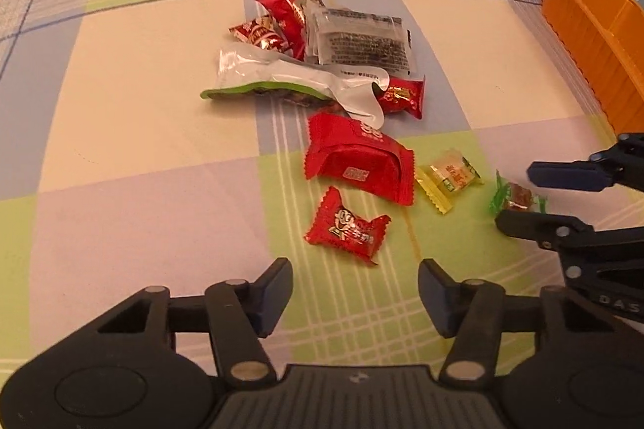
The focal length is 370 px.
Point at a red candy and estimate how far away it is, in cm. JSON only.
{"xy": [336, 226], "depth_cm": 18.4}
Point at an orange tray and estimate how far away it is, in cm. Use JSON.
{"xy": [621, 83], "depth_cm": 27.4}
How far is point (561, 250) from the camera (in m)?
0.165
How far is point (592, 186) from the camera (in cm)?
19.4
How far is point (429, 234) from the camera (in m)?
0.210
